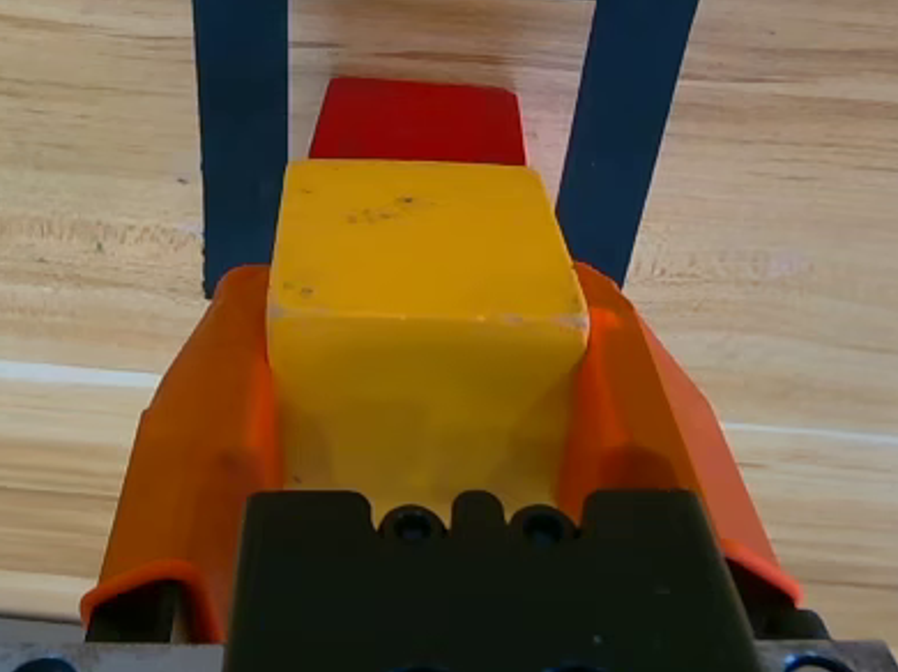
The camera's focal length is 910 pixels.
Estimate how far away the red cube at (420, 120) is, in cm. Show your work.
Physical size: about 4.1 cm
Edges: (317, 116), (520, 124)
Apparent size = sqrt((520 - 317)^2 + (124 - 116)^2) = 203 px
Depth = focal length * physical size / apparent size = 910 * 4.1 / 203 = 18.4 cm
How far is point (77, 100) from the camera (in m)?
0.20
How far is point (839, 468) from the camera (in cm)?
24.7
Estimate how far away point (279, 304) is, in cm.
11.3
